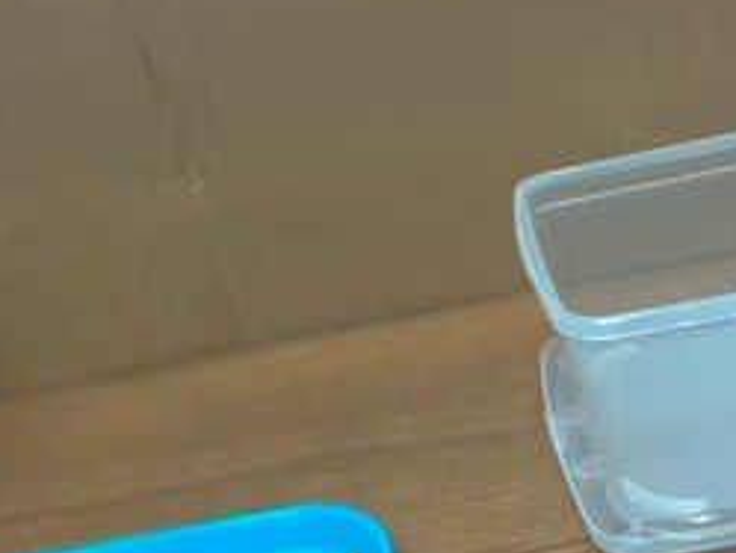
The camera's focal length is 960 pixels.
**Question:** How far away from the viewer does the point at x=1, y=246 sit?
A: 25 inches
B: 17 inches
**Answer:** A

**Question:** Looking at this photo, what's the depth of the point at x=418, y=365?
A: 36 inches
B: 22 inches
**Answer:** B

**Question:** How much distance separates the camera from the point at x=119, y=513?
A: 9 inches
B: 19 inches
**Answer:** B

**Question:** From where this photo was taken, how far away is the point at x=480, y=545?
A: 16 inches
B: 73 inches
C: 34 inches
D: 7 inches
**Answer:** A

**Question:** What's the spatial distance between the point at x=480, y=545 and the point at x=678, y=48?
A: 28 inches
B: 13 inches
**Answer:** B

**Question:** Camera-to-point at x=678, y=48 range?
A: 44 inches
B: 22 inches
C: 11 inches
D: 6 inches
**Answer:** B

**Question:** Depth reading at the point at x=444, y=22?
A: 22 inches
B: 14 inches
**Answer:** A

